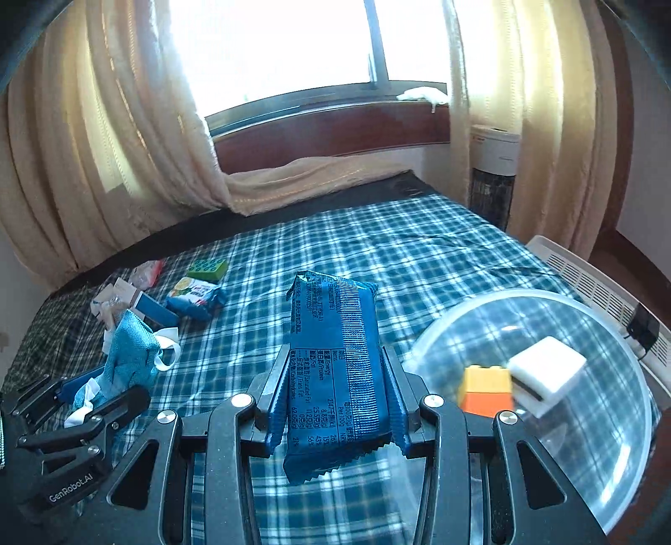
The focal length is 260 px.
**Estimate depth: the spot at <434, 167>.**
58.3cm

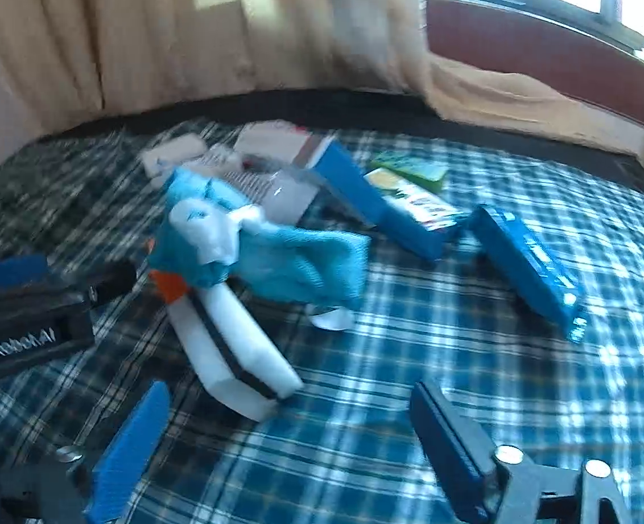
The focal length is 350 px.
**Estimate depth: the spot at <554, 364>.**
15.7cm

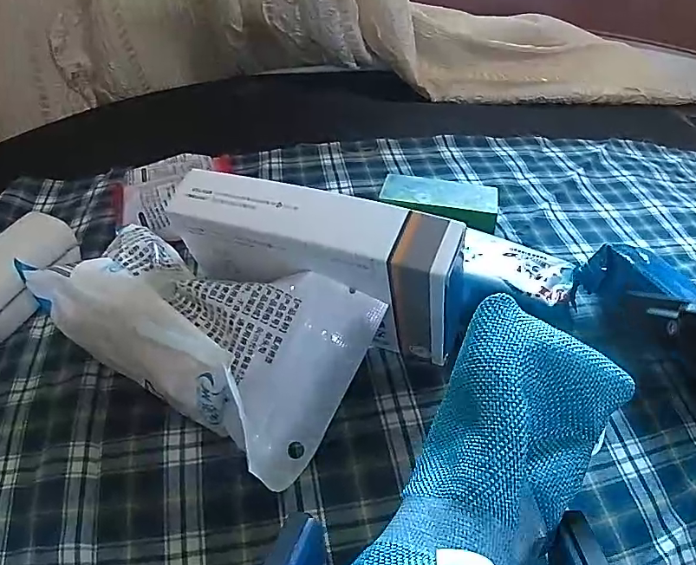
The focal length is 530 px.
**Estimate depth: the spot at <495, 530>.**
8.8cm

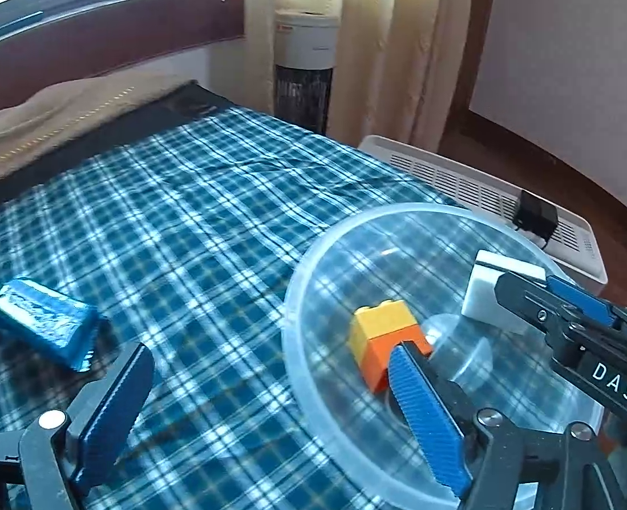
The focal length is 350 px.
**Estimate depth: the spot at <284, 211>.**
29.7cm

